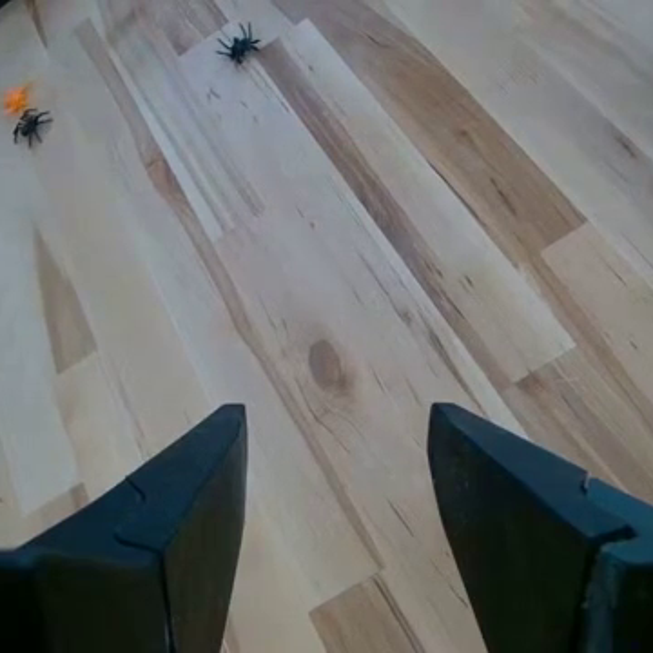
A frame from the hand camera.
Distance from the end of the fingers to the black spider located at column 245, row 44, please.
Answer: About 15 inches straight-line.
